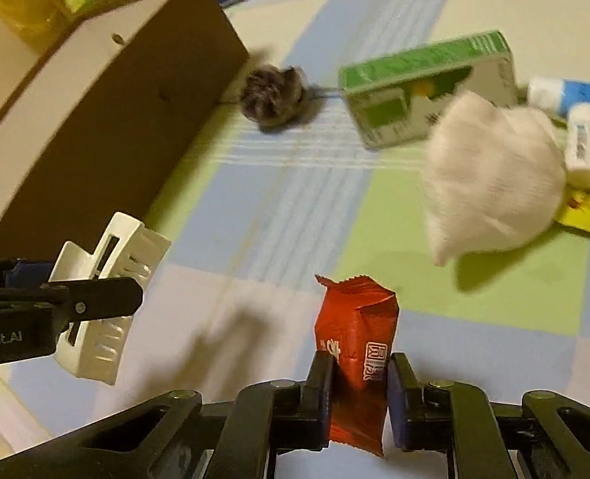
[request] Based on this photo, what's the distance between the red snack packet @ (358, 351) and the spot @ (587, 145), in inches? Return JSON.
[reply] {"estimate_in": 7.1}
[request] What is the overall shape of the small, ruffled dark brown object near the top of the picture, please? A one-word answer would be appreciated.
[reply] Round
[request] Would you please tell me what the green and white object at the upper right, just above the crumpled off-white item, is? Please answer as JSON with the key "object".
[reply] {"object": "box"}
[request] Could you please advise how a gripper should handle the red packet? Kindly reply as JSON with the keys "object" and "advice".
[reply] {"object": "red packet", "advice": "Hold it gently by its sides with just enough force to stop it slipping, so that the packet isn't crushed or torn."}
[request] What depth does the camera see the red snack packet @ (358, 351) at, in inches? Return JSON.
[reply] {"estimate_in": 4.8}
